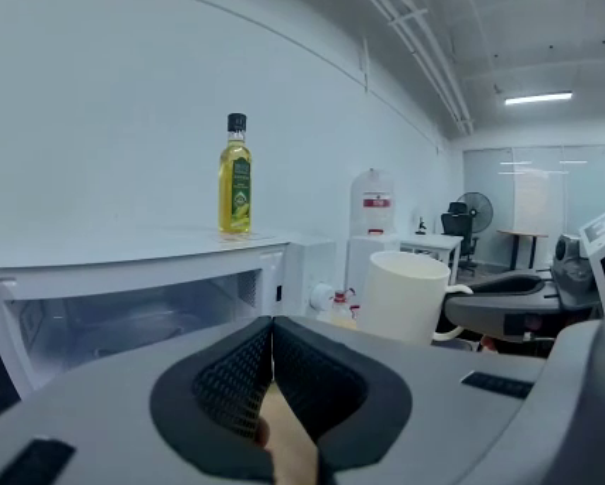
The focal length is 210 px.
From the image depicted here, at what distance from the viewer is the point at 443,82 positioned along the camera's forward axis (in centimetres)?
216.0

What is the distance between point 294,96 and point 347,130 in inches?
21.06

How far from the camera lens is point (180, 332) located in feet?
1.179

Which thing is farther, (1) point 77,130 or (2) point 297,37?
(2) point 297,37

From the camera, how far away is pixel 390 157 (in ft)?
6.570

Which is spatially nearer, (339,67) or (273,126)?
(273,126)

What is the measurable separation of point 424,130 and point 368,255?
2.563 metres

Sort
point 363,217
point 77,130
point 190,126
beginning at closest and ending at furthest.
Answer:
point 77,130, point 190,126, point 363,217

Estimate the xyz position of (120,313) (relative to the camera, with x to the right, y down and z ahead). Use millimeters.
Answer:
(-371, 163, 347)

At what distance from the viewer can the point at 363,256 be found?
5.005 ft

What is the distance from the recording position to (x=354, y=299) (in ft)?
4.537

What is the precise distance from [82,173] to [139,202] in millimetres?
237

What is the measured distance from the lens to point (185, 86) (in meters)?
0.664

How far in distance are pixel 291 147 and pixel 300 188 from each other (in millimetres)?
239

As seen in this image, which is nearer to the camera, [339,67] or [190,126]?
[190,126]

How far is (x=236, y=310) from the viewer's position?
329 mm

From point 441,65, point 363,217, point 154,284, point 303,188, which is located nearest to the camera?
point 154,284

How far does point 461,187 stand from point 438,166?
1.392m

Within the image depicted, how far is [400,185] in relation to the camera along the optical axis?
7.283ft

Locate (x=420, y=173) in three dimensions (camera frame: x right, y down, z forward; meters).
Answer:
(1.626, -0.892, 2.681)

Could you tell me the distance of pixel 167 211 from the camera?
0.723 metres

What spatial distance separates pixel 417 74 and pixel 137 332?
4.125m

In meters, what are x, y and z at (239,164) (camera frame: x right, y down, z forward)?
(-0.098, -0.123, 0.313)
